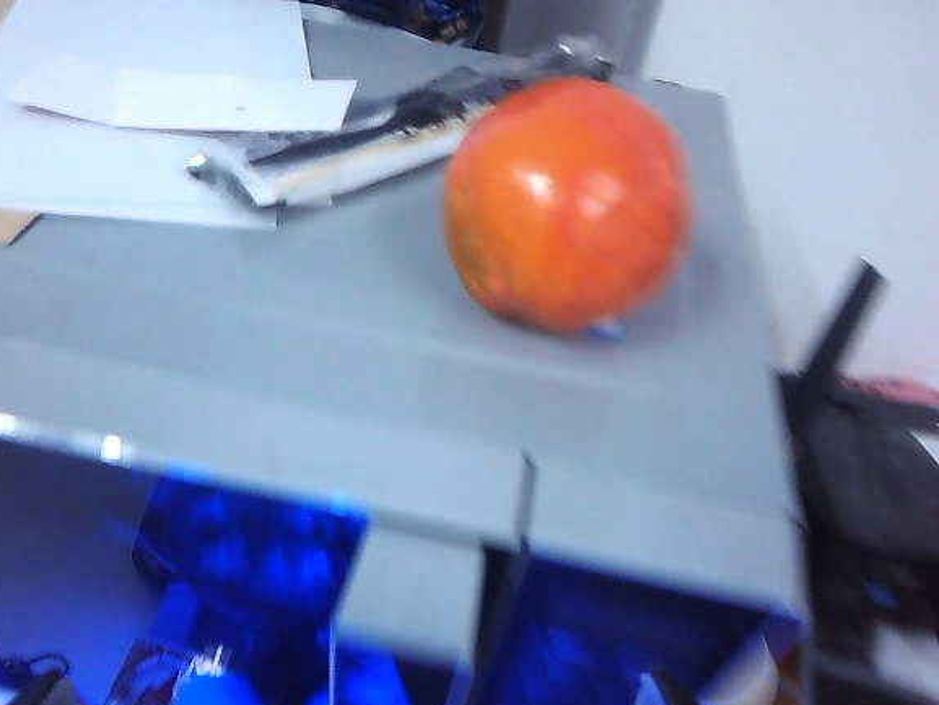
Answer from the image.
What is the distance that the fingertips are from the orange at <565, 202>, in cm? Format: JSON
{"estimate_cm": 14.5}

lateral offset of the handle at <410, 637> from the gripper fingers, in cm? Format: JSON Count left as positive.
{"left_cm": -0.3}

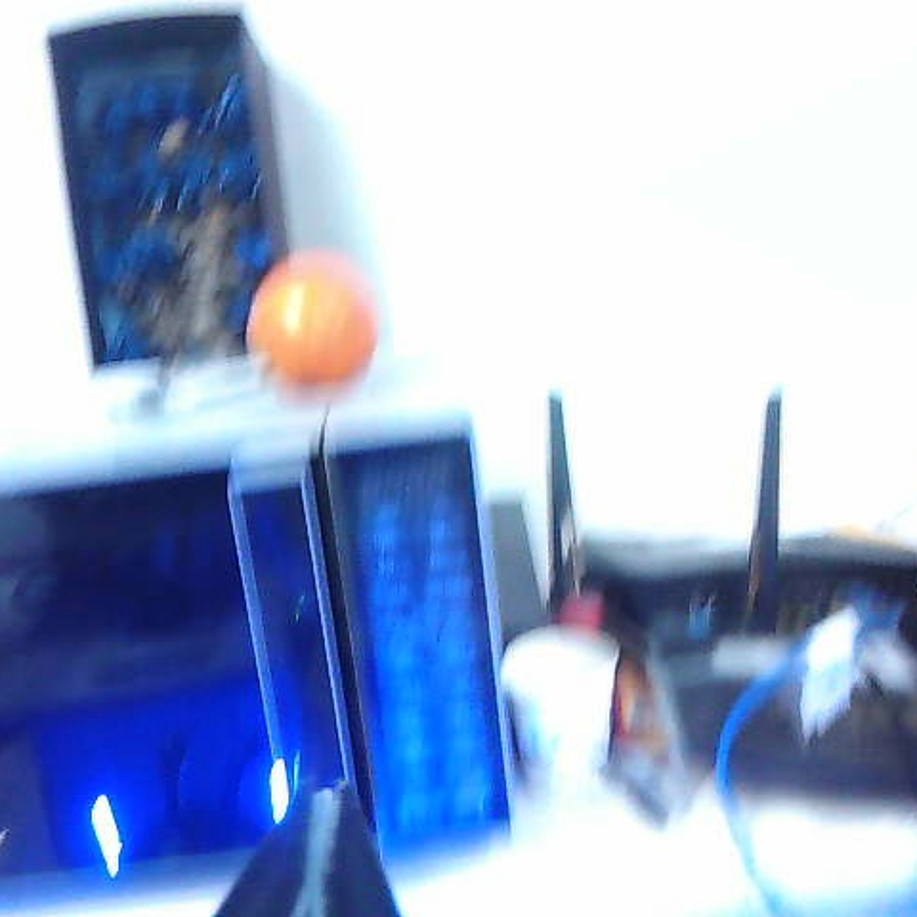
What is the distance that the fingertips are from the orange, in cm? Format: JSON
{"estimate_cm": 41.1}

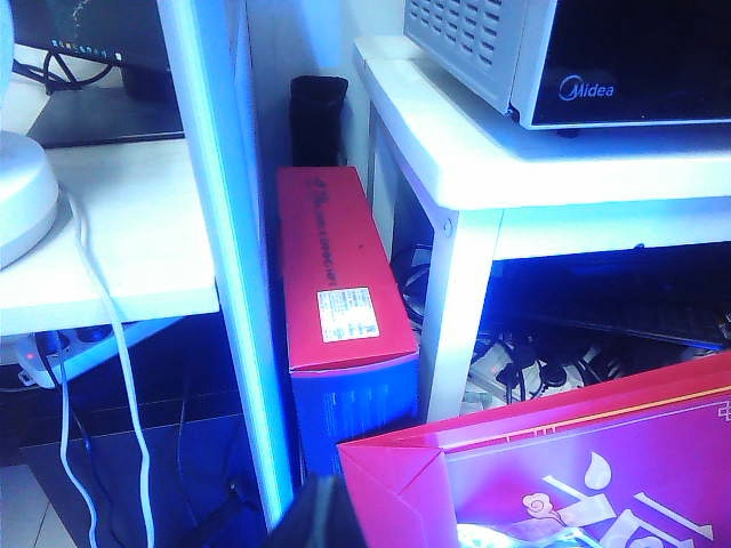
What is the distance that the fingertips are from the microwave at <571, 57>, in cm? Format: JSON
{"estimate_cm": 31.7}

